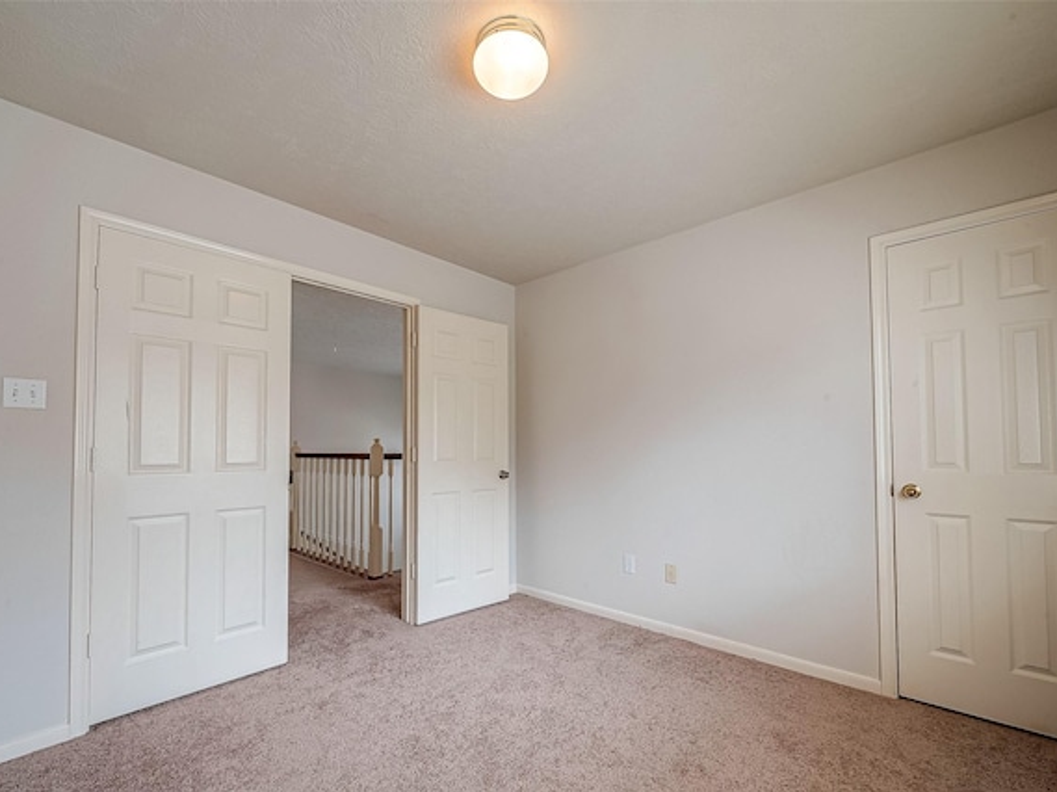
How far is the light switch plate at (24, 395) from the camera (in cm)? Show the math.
Opposite edges: (2, 393), (47, 393)
Actual span ≈ 17.0 cm
Span in the image = 47 - 2 = 45 px
Focal length ≈ 520 px
Distance from the camera = focal length · actual span / span in the image = 520 · 17.0 / 45 = 196.4 cm
